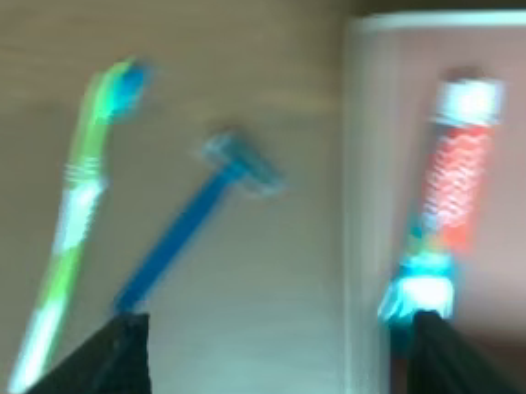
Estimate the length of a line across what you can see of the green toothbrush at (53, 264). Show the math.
Real size ≈ 19.7 cm
Edge pixels: (9, 392), (125, 61)
Size in the image = √((125 - 9)² + (392 - 61)²) = 351 px
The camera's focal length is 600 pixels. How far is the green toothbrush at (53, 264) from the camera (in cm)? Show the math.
Depth = focal length · real size / size in the image = 600 · 19.7 / 351 = 33.7 cm
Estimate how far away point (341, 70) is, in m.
0.333
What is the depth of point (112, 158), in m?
0.339
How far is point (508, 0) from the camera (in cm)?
32.8
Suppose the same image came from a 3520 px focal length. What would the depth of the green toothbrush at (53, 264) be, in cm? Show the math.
Depth = focal length · real size / size in the image = 3520 · 19.7 / 351 = 197.6 cm
